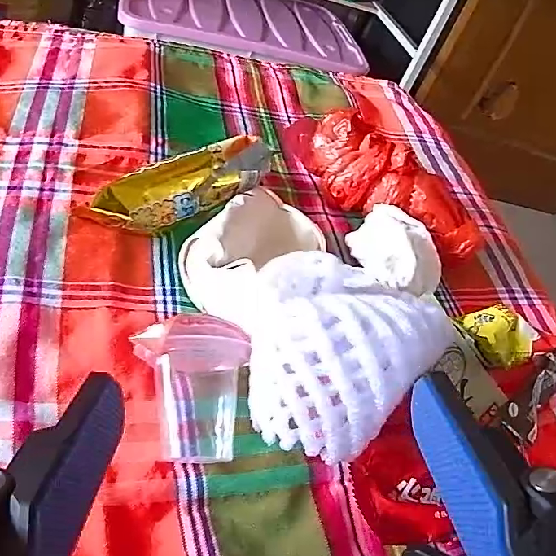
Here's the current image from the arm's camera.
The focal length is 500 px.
Give your best guess for how wide the yellow foil packet at column 175, row 190 is. Answer in inches. Number only. Answer: 1.2
Range to the yellow foil packet at column 175, row 190, in inches? Number only. Answer: 9.4
